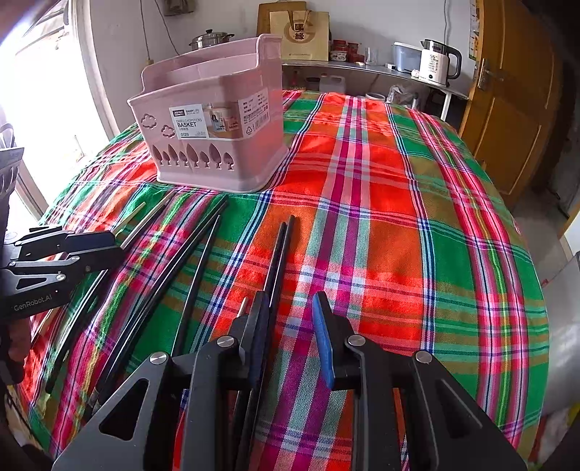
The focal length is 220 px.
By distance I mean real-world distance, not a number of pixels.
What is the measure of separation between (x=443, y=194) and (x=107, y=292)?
1.100ft

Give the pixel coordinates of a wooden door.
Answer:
(515,108)

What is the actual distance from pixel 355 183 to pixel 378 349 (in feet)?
0.54

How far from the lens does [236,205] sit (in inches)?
7.48

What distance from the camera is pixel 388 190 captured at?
19.2 cm

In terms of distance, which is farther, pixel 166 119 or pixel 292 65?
pixel 292 65

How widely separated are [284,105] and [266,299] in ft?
1.25

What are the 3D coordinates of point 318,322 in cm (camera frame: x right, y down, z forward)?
(1.4, 3.5, 9.5)

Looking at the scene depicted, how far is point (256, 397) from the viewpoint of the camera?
0.10m

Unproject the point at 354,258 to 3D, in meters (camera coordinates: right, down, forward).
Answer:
(0.045, 0.011, 0.149)

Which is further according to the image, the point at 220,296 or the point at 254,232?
the point at 254,232

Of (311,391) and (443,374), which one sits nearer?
(443,374)

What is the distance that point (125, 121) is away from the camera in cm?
94.8

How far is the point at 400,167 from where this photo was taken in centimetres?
22.1

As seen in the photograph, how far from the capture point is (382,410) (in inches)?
1.78

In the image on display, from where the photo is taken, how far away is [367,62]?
3.018 feet

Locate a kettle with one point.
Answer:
(435,61)

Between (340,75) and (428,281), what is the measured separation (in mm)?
1439

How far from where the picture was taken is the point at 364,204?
18.1 centimetres
